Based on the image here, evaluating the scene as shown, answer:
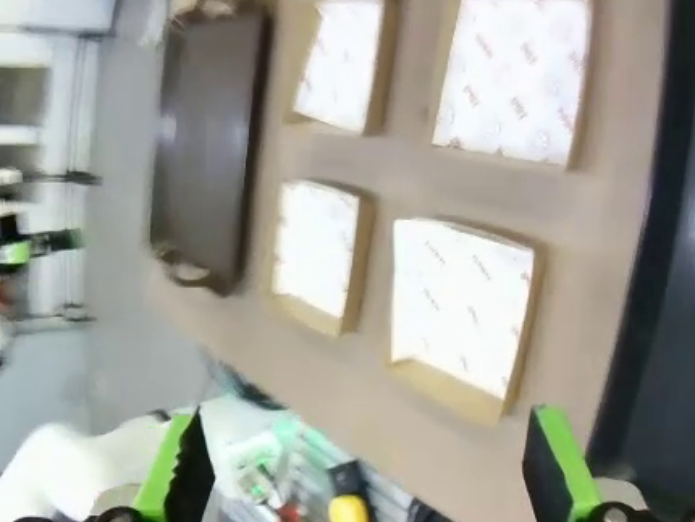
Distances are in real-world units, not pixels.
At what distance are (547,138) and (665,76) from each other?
11.1 centimetres

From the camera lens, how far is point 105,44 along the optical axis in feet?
11.277

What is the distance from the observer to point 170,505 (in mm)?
104

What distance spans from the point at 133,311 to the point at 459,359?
115.74 inches

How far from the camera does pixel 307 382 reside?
2.139 ft

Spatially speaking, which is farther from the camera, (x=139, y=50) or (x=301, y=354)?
(x=139, y=50)

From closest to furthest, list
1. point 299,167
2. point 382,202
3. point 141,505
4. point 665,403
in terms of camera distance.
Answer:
1. point 141,505
2. point 665,403
3. point 382,202
4. point 299,167

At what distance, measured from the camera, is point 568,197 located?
407 millimetres

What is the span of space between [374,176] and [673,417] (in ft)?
1.120

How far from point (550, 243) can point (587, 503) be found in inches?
13.81

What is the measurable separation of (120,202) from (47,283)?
3.171ft

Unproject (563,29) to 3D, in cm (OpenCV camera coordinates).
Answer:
(16.1, -17.3, 39.6)

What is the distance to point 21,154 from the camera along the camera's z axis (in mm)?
3321

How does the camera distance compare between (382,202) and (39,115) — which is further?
(39,115)

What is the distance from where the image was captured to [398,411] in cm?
54.8

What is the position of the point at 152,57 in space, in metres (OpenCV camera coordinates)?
(-1.033, -1.074, 2.864)

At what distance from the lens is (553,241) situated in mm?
419

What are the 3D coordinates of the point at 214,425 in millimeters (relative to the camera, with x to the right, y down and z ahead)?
(-215, 265, 905)

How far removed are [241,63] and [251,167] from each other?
0.136m

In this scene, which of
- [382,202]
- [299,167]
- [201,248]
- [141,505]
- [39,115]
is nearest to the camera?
[141,505]

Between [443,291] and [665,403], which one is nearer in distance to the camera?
[665,403]

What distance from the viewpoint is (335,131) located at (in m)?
0.595

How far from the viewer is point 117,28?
3289 mm
